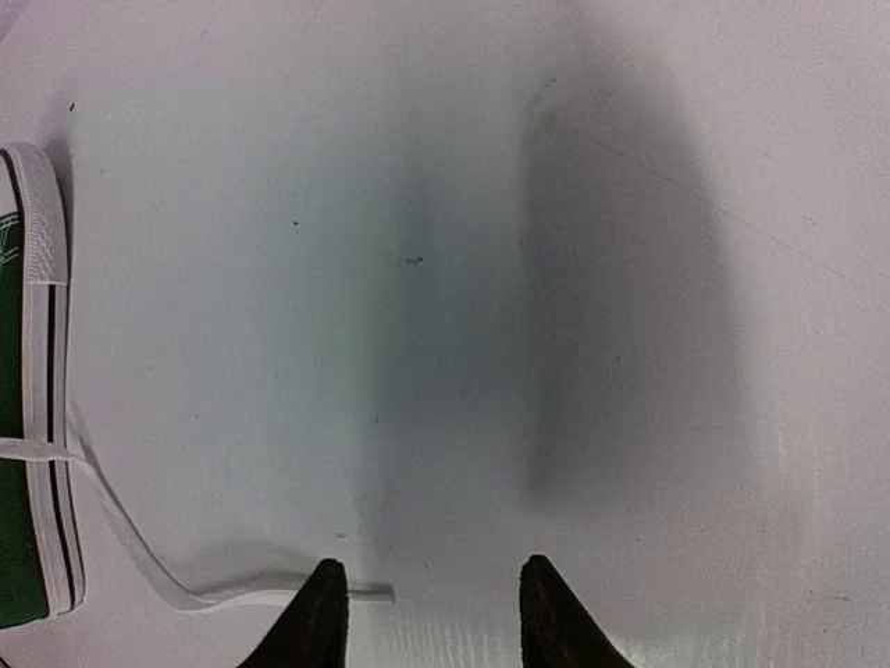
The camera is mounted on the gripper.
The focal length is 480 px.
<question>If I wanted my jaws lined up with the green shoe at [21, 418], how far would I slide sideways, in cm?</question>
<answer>left 19 cm</answer>
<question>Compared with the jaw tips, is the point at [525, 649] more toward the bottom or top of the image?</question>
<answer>bottom</answer>
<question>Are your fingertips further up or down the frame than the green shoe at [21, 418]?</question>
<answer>down</answer>
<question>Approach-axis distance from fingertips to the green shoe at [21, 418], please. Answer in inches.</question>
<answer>approx. 3 in</answer>
